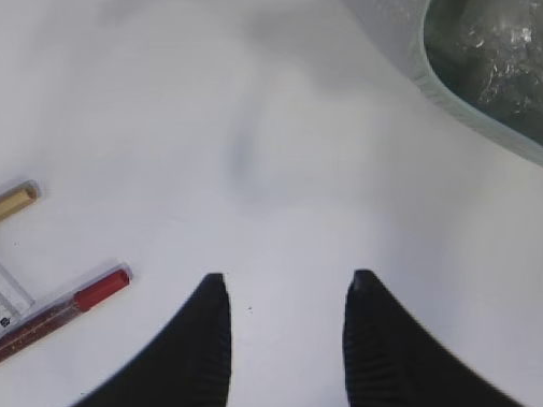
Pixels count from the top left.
* **the red glue at (41, 315) z distance from camera (centimetres):** 34.6
* **distance from camera to the plastic sheet at (508, 24) (centimetres):** 28.2
* **the spot at pixel (432, 386) depth estimate (centimetres):** 7.5
